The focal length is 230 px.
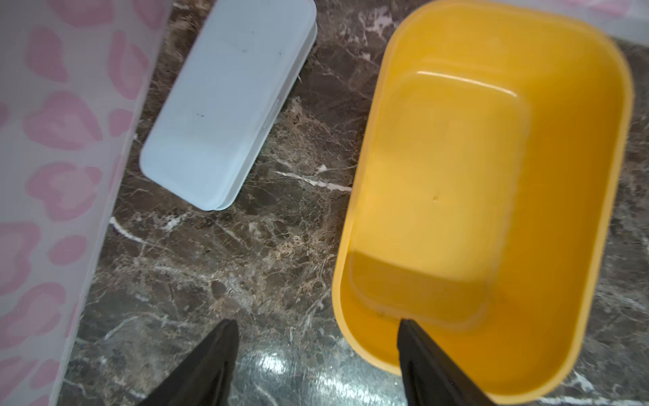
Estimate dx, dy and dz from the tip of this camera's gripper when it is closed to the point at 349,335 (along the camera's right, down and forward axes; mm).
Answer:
(21, 35, 59)

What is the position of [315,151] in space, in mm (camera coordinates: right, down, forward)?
(-2, -46, 223)

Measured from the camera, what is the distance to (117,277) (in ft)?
0.76

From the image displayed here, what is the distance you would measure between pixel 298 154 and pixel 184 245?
14.3cm

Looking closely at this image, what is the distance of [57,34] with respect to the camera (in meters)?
0.19

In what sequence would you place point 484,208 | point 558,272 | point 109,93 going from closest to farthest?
point 558,272 → point 484,208 → point 109,93

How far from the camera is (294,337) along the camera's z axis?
0.721 feet

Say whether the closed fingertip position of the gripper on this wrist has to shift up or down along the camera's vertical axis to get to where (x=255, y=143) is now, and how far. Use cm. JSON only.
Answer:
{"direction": "up", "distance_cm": 9.9}

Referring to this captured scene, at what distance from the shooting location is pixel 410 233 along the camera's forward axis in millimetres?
216

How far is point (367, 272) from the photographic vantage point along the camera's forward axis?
0.711ft

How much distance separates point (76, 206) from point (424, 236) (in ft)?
1.19

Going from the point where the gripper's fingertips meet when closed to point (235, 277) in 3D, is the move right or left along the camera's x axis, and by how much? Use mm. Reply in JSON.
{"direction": "left", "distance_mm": 82}

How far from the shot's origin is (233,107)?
19.8 centimetres

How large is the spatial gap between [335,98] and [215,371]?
0.22 metres

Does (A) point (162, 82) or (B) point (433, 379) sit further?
(A) point (162, 82)

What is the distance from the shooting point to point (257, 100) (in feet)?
0.65

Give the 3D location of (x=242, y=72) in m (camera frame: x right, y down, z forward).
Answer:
(-0.066, -0.105, 0.198)

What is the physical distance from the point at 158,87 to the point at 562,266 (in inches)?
15.14

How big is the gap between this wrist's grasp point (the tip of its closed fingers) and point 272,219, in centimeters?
14.1

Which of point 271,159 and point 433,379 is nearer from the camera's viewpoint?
point 433,379

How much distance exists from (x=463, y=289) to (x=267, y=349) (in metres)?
0.20

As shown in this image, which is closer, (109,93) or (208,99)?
(208,99)

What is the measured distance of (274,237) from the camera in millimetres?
223

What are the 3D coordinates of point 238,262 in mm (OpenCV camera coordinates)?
(-78, 56, 225)

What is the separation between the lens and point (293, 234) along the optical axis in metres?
0.22

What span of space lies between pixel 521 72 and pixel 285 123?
0.21 m

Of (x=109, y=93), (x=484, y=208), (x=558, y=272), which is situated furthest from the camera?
(x=109, y=93)
